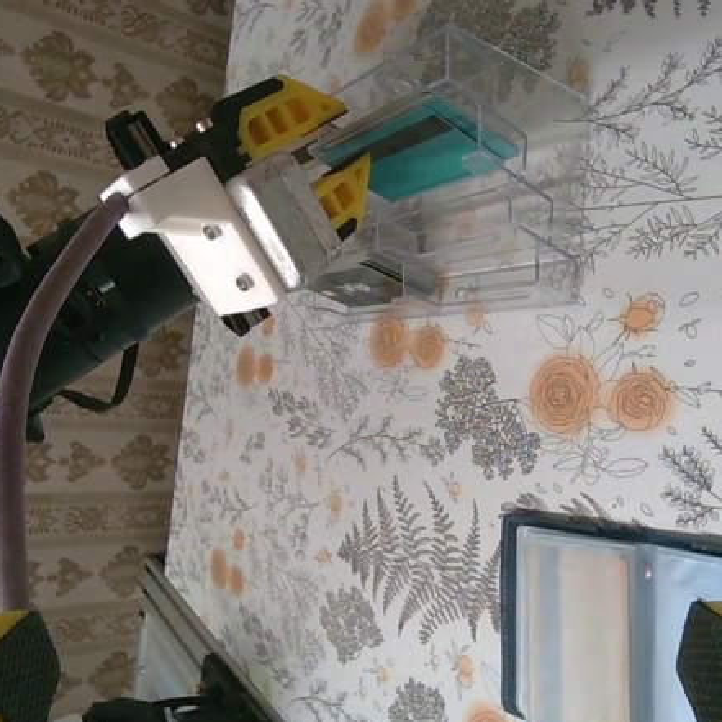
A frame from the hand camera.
What is the teal credit card's position relative to the fingertips, in the tool frame?
A) left: 0.03m, then down: 0.05m, then forward: 0.25m
B) left: 0.03m, then up: 0.05m, then forward: 0.25m
C) right: 0.03m, then down: 0.05m, then forward: 0.25m
D) right: 0.03m, then up: 0.05m, then forward: 0.25m
D
